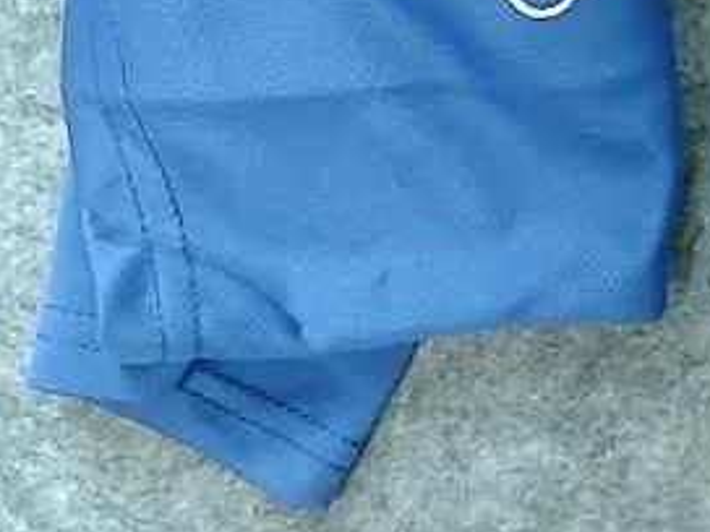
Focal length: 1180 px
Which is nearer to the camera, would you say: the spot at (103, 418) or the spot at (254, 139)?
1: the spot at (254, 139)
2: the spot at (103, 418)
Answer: 1
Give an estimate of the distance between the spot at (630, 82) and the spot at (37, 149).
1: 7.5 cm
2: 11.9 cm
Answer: 2
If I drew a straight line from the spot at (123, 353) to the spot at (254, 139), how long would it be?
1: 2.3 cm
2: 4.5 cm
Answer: 2
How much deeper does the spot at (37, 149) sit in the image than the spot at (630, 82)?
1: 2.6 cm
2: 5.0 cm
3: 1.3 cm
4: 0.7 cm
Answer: 2
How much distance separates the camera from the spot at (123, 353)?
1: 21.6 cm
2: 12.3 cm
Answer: 1
